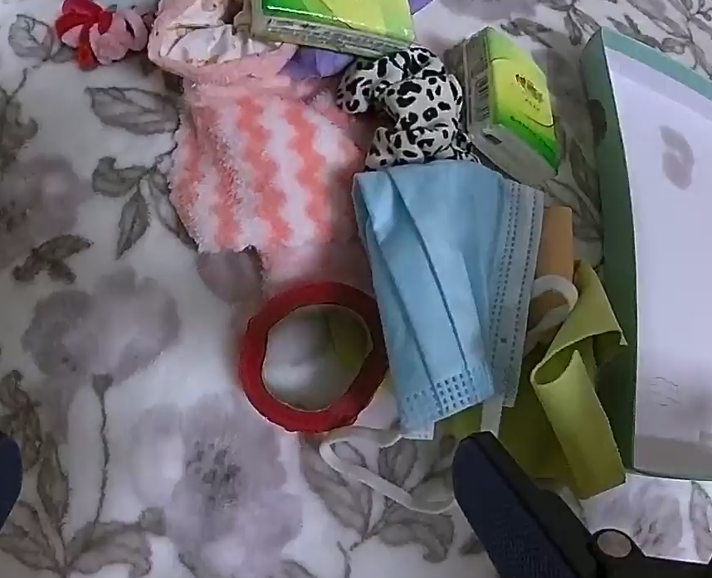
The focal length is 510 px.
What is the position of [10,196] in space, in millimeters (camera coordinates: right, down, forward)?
(-156, -44, 191)

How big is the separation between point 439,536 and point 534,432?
2.14 inches

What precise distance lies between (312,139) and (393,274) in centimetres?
6.4

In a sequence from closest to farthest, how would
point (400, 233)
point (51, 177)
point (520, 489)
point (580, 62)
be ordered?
point (520, 489) < point (400, 233) < point (51, 177) < point (580, 62)

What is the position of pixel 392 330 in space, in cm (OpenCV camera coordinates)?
(1.1, 1.3, 15.7)

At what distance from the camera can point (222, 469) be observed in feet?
0.579

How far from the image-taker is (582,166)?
244mm

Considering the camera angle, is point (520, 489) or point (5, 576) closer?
point (520, 489)

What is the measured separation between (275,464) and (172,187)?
0.390ft

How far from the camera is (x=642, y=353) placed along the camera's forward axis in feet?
0.715

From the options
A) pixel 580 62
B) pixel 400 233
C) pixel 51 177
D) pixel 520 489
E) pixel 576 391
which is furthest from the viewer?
pixel 580 62

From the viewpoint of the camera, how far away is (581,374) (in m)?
0.143

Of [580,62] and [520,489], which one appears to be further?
[580,62]

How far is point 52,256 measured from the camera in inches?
7.39

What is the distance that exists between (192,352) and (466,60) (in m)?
0.181

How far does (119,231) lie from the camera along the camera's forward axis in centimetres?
19.5

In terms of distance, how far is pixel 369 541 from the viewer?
0.584ft

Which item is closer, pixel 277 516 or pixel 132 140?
pixel 277 516

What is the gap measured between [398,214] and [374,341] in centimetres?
4.6

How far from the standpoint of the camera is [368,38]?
181 millimetres

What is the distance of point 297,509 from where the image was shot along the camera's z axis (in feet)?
0.582

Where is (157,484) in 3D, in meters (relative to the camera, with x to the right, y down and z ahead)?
(-0.071, 0.074, 0.170)

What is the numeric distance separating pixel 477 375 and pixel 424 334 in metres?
0.021
